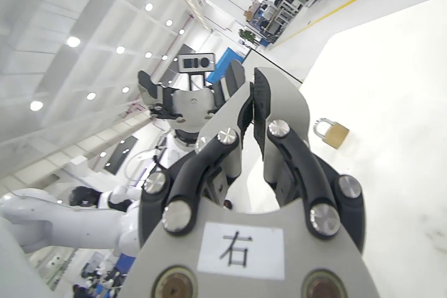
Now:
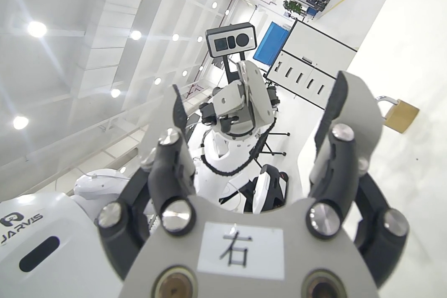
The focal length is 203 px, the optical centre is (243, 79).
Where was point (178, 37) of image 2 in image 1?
[124, 50]
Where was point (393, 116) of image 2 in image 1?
[330, 134]
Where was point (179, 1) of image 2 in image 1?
[131, 13]
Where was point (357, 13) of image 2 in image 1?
[300, 48]
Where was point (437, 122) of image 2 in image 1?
[362, 139]
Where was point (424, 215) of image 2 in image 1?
hidden
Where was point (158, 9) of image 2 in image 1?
[107, 17]
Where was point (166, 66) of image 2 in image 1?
[107, 79]
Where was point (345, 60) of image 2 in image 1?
hidden
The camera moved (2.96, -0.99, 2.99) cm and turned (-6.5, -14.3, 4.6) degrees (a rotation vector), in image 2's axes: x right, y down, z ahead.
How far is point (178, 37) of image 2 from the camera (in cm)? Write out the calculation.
In image 1: (124, 50)
Lens distortion: small
With the camera's turn undone = (124, 50) rotated by (6.5, 14.3, -4.6) degrees = (180, 37)
Parallax in x = 180 - 178 = 2 px, too small to triangulate
Depth by eye: about 575.8 cm
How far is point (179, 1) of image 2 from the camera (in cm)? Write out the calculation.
In image 1: (131, 13)
Lens distortion: small
With the camera's turn undone = (131, 13) rotated by (6.5, 14.3, -4.6) degrees = (182, 1)
Parallax in x = 182 - 179 = 3 px, too small to triangulate
Depth by eye: about 511.0 cm
